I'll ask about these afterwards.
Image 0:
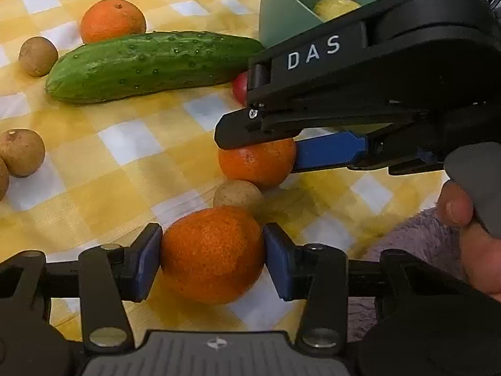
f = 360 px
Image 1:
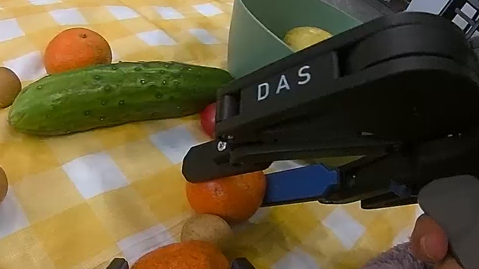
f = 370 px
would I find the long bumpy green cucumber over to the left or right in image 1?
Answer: left
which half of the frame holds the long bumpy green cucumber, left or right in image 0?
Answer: left
